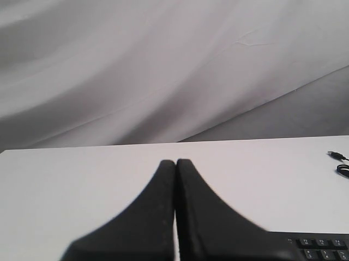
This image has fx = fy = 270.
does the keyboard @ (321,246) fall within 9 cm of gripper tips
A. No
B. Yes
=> A.
